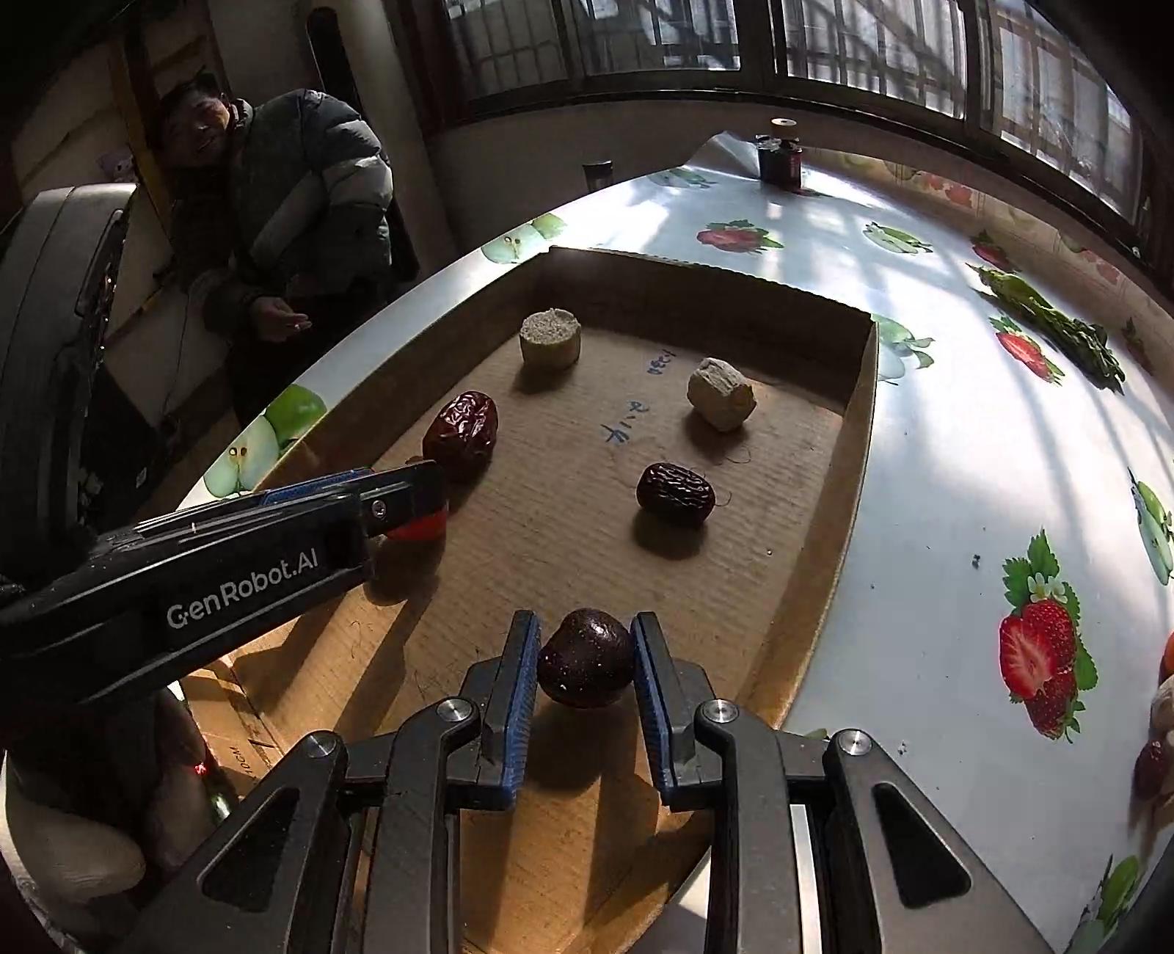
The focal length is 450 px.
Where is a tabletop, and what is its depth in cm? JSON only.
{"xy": [947, 456], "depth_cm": 16.1}
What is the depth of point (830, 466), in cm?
16.6
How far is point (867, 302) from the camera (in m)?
0.24
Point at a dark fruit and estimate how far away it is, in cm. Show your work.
Position in the image: (585, 666)
Edge pixels: (551, 635), (625, 689)
Size in the image = √((625 - 551)² + (689 - 635)²) = 92 px
Real size ≈ 2.3 cm
Distance from the camera = focal length · real size / size in the image = 450 · 2.3 / 92 = 11.2 cm
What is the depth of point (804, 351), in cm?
20.2
